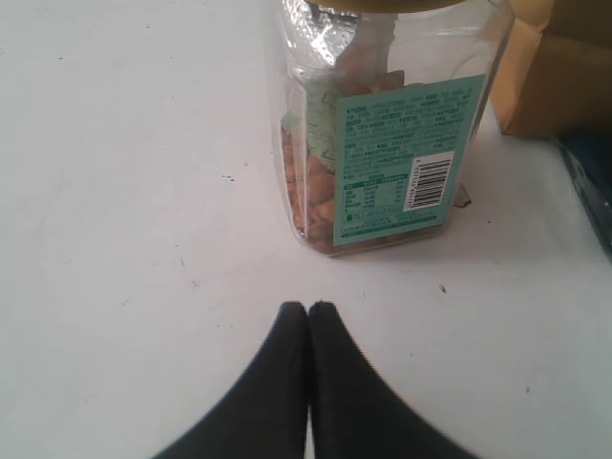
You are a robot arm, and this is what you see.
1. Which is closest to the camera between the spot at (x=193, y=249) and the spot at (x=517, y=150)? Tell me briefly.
the spot at (x=193, y=249)
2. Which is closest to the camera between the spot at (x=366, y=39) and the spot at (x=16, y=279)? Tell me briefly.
the spot at (x=366, y=39)
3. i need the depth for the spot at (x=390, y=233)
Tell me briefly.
10.4 inches.
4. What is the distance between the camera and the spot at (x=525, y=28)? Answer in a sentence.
The depth is 11.4 inches.
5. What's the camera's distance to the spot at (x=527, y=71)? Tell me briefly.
About 11.5 inches from the camera.
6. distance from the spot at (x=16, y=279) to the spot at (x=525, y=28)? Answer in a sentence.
They're about 12.6 inches apart.
